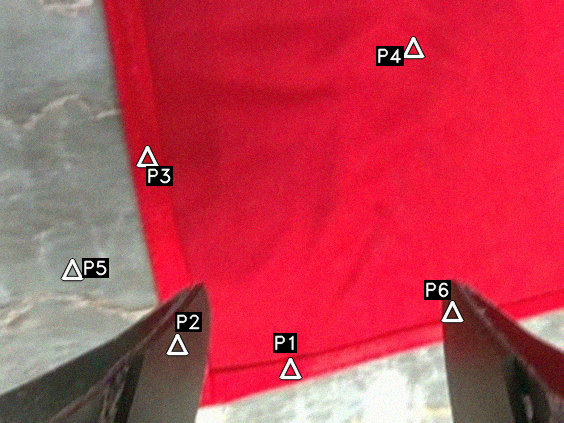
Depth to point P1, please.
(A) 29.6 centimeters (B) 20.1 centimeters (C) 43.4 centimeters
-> B
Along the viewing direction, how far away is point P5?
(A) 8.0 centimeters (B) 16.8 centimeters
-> B
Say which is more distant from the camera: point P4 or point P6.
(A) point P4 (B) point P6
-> A
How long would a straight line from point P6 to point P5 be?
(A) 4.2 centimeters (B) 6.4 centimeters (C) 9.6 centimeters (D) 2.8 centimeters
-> C
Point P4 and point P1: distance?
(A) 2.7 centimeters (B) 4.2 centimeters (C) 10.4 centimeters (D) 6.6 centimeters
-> C
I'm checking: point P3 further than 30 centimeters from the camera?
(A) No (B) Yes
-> A
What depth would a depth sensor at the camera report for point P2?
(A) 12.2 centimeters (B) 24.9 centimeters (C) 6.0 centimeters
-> A
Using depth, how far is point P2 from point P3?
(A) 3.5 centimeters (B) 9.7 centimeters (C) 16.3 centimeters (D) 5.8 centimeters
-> D
